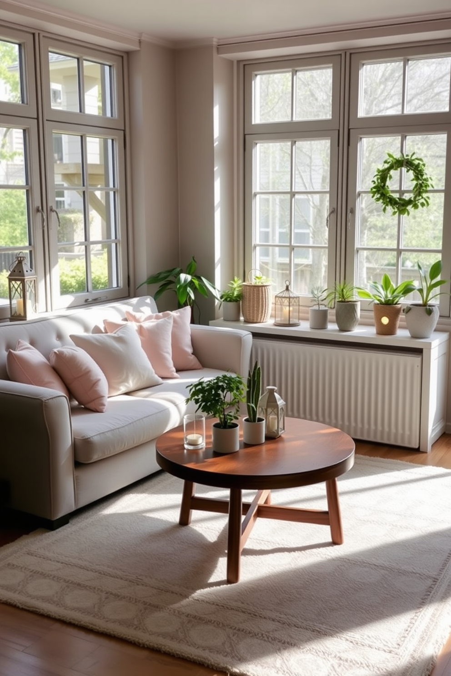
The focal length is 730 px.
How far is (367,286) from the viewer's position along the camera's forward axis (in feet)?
16.2

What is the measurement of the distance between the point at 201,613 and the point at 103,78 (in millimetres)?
3556

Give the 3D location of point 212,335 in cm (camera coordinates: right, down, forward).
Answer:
(-8, -2, 466)

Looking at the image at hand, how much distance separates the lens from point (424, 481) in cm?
394

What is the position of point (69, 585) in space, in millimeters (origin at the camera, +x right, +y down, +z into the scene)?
(-612, 970, 2857)

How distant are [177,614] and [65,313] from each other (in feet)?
6.98

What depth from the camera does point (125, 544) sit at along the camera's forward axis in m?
3.21

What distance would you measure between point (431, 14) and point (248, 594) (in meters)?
3.38

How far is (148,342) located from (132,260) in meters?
0.98

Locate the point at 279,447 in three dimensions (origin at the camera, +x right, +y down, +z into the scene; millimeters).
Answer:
(232, 468, 3117)

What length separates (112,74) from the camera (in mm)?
4867

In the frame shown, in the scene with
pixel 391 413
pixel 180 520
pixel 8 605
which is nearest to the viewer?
pixel 8 605

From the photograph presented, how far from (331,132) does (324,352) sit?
1.47m

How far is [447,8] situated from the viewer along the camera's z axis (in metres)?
4.12

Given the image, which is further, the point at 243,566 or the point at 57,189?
the point at 57,189

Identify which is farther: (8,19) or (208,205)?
(208,205)

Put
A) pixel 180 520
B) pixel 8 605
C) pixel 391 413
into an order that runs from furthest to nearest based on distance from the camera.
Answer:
pixel 391 413
pixel 180 520
pixel 8 605

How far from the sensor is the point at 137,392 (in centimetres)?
411

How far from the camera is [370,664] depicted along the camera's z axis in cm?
236

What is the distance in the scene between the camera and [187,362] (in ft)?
15.0

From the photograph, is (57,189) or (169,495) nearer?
(169,495)

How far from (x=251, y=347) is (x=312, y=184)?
1200mm

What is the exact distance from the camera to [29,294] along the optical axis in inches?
166
